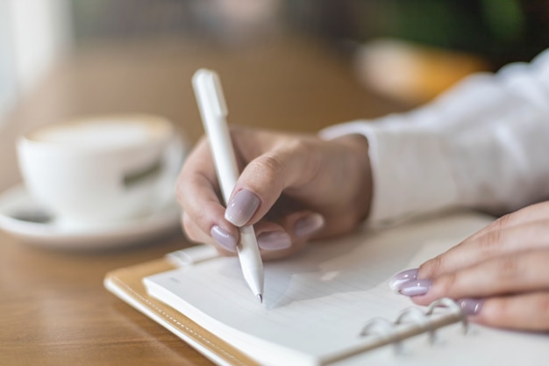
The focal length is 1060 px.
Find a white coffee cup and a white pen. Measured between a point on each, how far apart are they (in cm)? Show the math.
White coffee cup: pixel (103, 167), depth ~ 68.1 cm
White pen: pixel (226, 168), depth ~ 61.1 cm
Offset across the image ~ 8.3 cm
Depth offset = 68.1 - 61.1 = 7.0 cm
Straight-line distance = sqrt(offset across the image**2 + depth offset**2) = sqrt(8.3**2 + 7.0**2) = 10.9 cm
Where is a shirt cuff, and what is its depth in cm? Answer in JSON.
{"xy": [403, 168], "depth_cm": 70.2}
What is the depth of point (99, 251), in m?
0.690
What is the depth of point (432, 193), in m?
0.703
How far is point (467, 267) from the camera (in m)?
0.541
